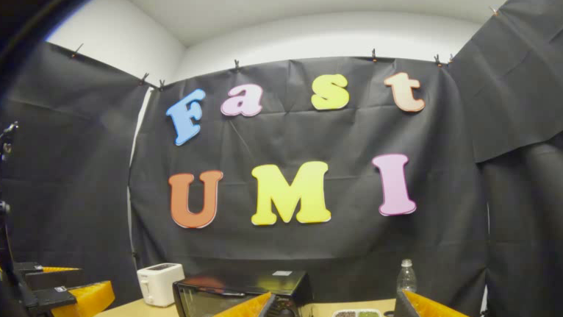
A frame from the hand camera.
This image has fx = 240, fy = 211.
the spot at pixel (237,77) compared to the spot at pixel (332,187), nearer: spot at pixel (332,187)
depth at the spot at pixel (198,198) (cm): 115
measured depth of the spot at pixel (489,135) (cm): 73
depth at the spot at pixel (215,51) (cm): 187
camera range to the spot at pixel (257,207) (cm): 108
